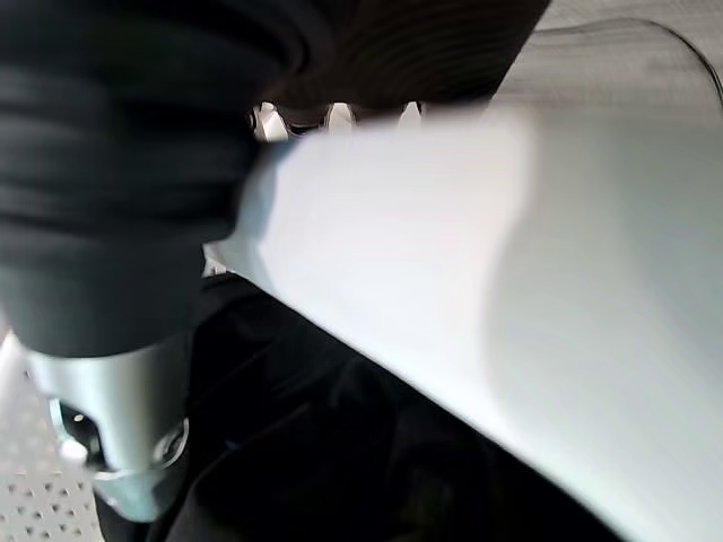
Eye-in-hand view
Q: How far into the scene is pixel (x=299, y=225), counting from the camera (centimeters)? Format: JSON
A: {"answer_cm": 7.0}
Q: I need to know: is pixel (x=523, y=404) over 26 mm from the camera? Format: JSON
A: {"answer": true}
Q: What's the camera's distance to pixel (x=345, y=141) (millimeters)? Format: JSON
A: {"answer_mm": 61}
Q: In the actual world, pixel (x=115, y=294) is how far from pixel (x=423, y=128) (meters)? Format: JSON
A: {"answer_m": 0.064}
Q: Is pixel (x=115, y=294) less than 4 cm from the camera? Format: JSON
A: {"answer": false}
